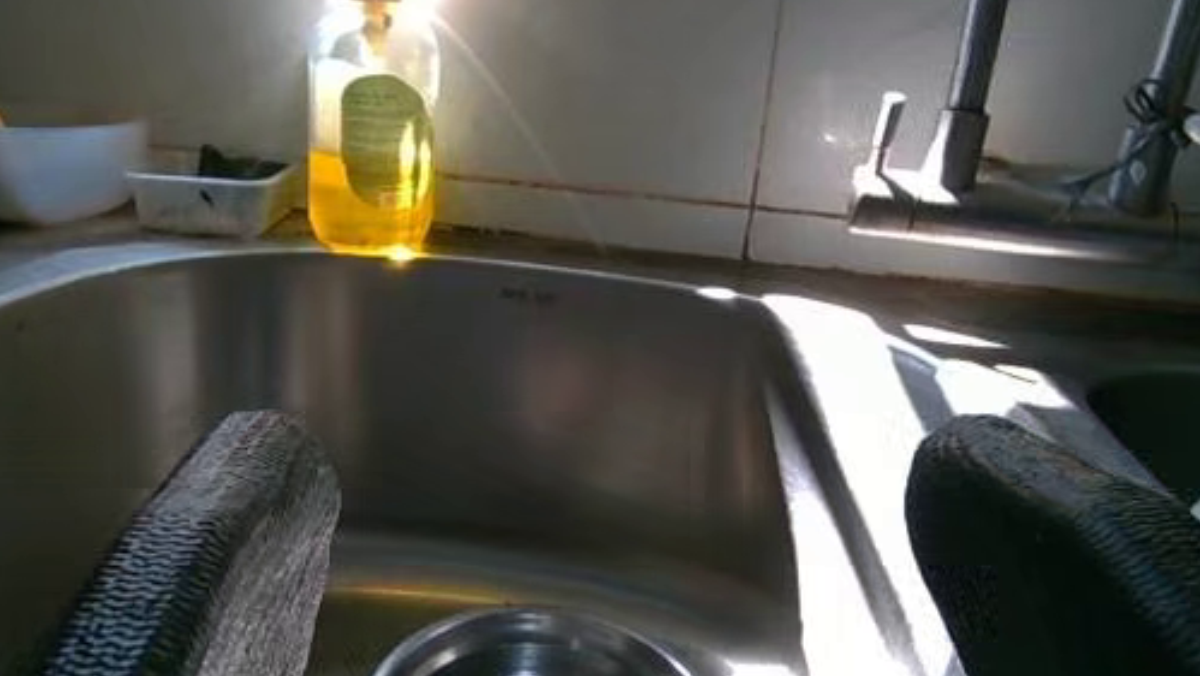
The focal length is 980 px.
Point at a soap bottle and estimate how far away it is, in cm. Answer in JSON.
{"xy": [373, 61], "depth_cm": 52.1}
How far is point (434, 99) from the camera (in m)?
0.544
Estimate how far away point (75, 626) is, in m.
0.062
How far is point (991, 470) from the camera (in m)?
0.089
